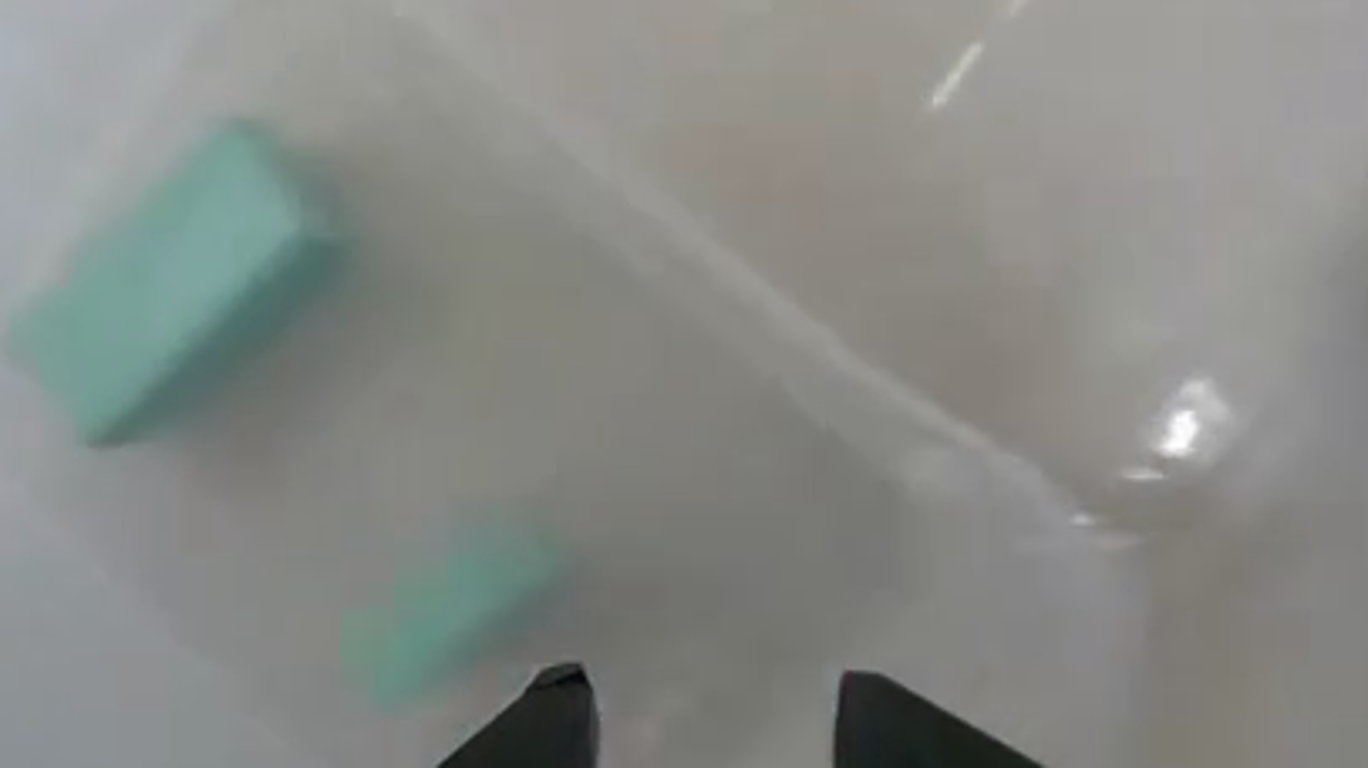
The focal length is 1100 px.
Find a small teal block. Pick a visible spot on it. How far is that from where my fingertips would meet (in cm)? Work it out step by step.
Where the fingertips would meet: pixel (720, 716), depth ≈ 11.0 cm
Small teal block: pixel (200, 274), depth ≈ 20.0 cm
Ahead = object depth - fingertip depth = 20.0 - 11.0 = 9.0 cm
Right of the fingertips ≈ -8.7 cm
Down from the fingertips ≈ -6.5 cm
Distance = √(ahead² + right² + down²) = √(9.0² + (-8.7)² + (-6.5)²) = 14.1 cm
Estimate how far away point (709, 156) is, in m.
0.196
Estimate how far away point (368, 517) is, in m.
0.216
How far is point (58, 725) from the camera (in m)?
0.237
